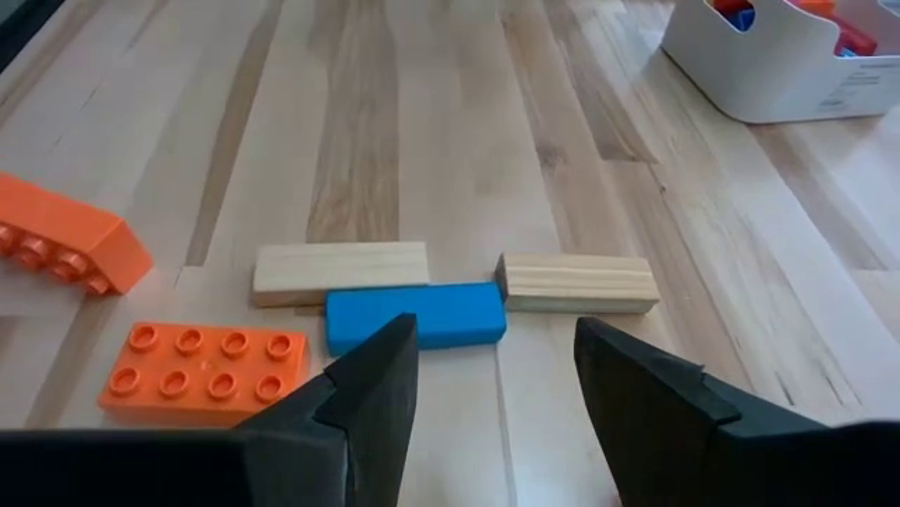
Going to the blue block near <460, 316> after the orange brick near <66, 238>, would the gripper head left or right?
Answer: right
If you numbered the blue block near <460, 316> and the orange brick near <66, 238> from right to left, which would get number 1: the blue block near <460, 316> or the orange brick near <66, 238>?
Answer: the blue block
